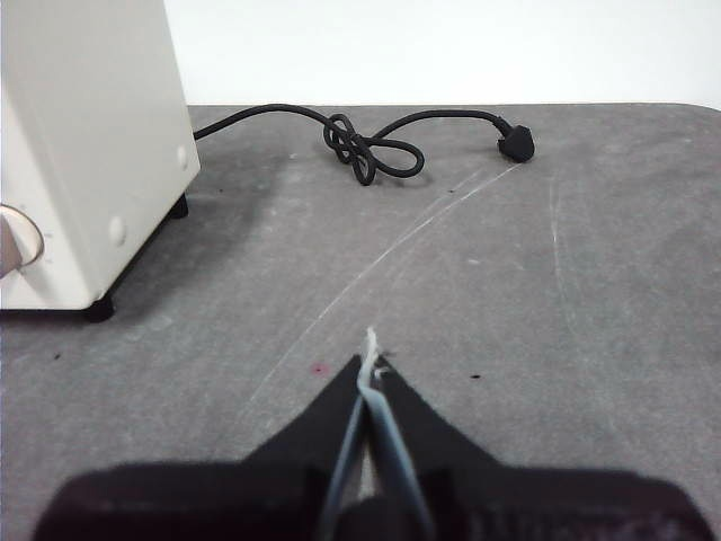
Distance from pixel (207, 17) to pixel (345, 436)? [inches]
Answer: 28.2 in
Distance from pixel (526, 407) to pixel (461, 408)? [inches]
Answer: 1.3 in
Distance from pixel (11, 387) to pixel (299, 354)? [inches]
Answer: 6.3 in
Quick one: pixel (345, 436) or pixel (11, 387), which is farther out from the camera?
Answer: Pixel (11, 387)
Tell me the distance between the camera and pixel (526, 407). [inches]
Answer: 10.5 in
Of pixel (299, 354) and pixel (231, 273), which sits deeper in the scene?
Answer: Pixel (231, 273)
Is pixel (207, 17) or pixel (461, 408) the nearer one?
Answer: Pixel (461, 408)
